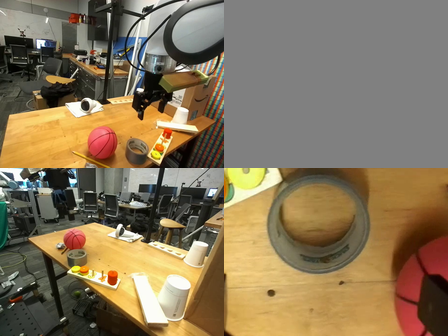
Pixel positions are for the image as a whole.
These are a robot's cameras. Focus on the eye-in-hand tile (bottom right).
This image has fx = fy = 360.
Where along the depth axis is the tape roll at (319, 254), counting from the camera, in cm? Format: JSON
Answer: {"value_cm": 36.3}
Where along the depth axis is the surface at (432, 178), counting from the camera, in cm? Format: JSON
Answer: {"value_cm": 36.1}
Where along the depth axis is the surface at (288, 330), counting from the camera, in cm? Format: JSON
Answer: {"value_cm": 42.2}
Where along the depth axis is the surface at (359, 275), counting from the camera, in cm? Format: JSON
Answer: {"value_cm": 39.8}
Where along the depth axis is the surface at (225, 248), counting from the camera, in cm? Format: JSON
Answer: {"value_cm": 37.5}
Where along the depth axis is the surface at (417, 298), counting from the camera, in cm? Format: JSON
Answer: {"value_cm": 31.4}
